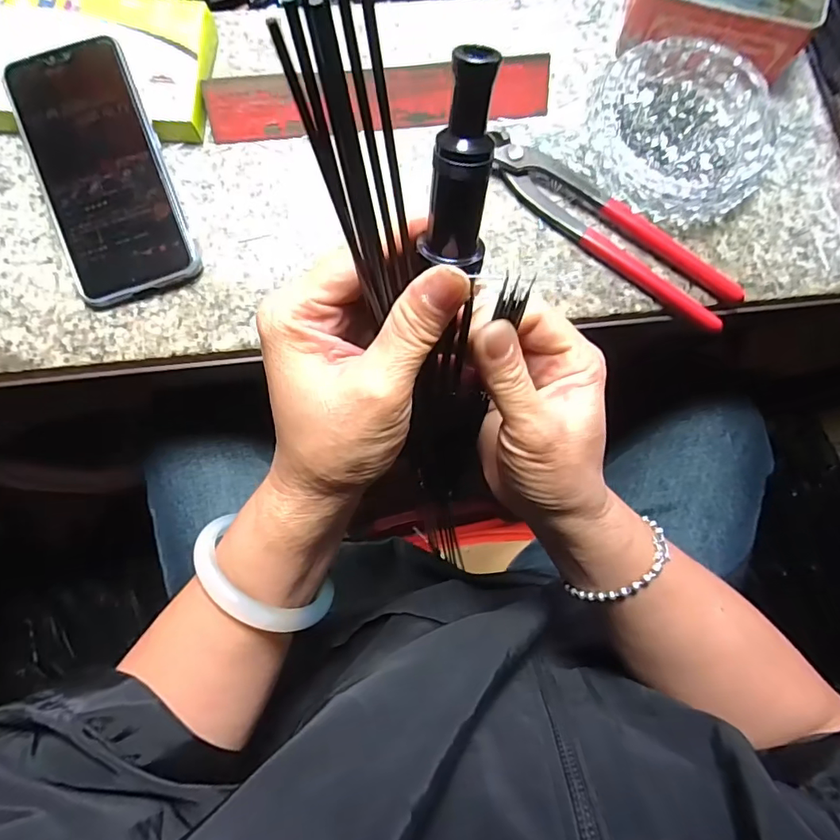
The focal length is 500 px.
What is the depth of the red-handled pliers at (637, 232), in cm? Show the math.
Edges: (488, 132), (733, 304)
Actual size parallel to the image plane ≈ 19.9 cm
Size in pixels = sqrt((733 - 488)^2 + (304 - 132)^2) = 299 px
Depth = focal length * actual size / size in pixels = 500 * 19.9 / 299 = 33.3 cm
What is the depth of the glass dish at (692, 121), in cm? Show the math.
Edges: (684, 37), (684, 228)
Actual size parallel to the image plane ≈ 13.0 cm
Size in pixels = 228 - 37 = 191 px
Depth = focal length * actual size / size in pixels = 500 * 13.0 / 191 = 34.0 cm
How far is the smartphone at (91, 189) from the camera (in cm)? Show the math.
Edges: (57, 48), (146, 294)
Actual size parallel to the image plane ≈ 16.4 cm
Size in pixels = sqrt((146 - 57)^2 + (294 - 48)^2) = 262 px
Depth = focal length * actual size / size in pixels = 500 * 16.4 / 262 = 31.3 cm
